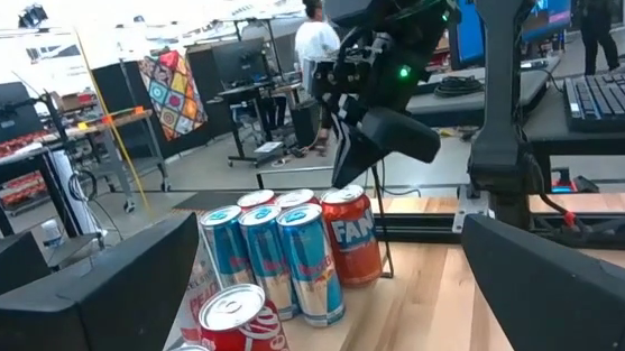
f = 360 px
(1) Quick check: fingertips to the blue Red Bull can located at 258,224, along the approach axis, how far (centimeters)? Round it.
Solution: around 26 centimeters
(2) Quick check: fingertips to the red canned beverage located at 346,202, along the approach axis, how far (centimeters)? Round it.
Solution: around 30 centimeters
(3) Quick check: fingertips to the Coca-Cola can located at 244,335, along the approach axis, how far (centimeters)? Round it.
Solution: around 11 centimeters
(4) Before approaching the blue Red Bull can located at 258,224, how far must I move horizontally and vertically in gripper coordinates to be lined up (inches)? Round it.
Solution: 2 inches left / 6 inches down
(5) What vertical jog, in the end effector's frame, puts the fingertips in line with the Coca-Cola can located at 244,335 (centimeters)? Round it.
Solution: 15 centimeters down
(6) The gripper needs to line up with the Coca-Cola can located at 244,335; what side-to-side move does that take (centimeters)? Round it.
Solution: 5 centimeters left
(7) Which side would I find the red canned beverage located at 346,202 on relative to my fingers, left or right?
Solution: right
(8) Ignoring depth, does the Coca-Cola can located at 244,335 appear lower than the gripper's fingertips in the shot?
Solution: yes
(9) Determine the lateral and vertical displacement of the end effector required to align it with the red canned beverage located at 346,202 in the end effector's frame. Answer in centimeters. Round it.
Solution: 5 centimeters right / 14 centimeters down
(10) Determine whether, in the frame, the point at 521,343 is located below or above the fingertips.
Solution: below
